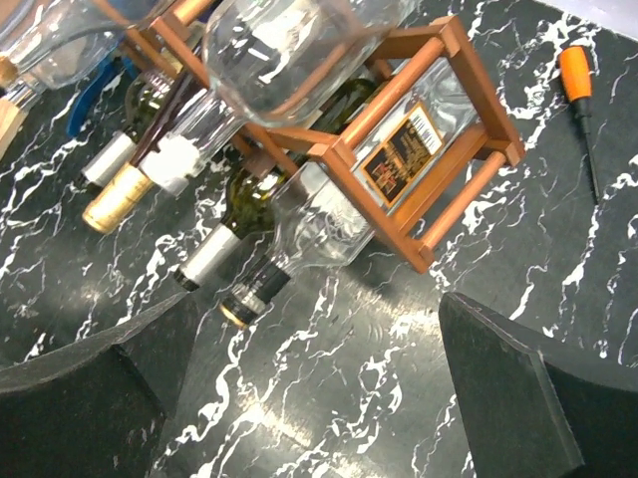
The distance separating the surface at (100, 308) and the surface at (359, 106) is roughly 369 mm.
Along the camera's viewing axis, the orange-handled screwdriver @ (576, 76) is 490 mm out.
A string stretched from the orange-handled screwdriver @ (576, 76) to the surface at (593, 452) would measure 541 mm.
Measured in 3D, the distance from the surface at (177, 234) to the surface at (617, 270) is 493 mm.
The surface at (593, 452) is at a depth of 66 mm.
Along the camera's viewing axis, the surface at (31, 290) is 513 mm out.
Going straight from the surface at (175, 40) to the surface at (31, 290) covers 379 mm.
